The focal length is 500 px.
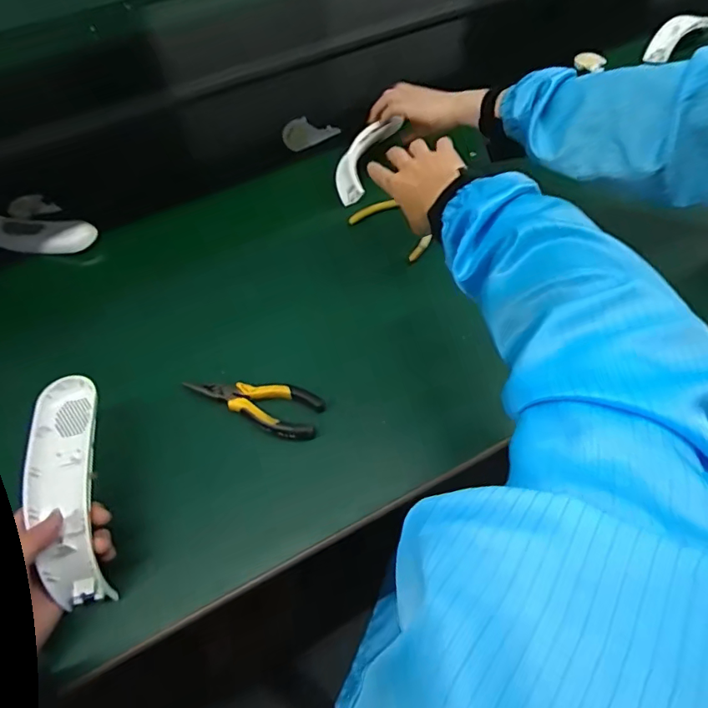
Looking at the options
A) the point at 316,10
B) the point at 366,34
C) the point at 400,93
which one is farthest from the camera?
the point at 316,10

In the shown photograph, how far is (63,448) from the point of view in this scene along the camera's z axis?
448mm

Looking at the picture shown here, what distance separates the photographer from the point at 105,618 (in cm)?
41.8

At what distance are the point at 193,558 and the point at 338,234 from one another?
0.427 meters

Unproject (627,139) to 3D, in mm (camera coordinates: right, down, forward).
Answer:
(285, -224, 518)

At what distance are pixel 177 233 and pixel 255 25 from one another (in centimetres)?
71.0

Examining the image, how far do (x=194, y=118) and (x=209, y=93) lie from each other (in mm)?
51

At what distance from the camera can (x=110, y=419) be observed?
53.0 cm

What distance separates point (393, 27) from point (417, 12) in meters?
0.072

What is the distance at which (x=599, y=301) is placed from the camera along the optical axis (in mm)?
276

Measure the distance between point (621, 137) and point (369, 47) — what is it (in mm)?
651

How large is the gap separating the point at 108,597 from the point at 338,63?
96.6 cm

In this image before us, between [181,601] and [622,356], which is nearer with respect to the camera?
[622,356]

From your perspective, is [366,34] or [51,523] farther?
[366,34]

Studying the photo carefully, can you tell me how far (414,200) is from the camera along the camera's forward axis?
0.519 metres

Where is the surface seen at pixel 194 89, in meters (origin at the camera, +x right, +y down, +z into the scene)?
(-0.290, -0.482, 0.907)

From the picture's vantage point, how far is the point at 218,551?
1.477 feet

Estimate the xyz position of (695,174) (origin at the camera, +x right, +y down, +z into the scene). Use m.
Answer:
(0.357, -0.189, 0.521)

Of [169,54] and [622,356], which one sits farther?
[169,54]

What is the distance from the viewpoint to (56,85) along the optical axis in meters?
1.036

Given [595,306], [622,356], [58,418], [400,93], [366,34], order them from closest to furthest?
[622,356] < [595,306] < [58,418] < [400,93] < [366,34]

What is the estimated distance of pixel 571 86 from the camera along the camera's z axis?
555 millimetres

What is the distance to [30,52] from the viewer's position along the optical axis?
1.040 metres
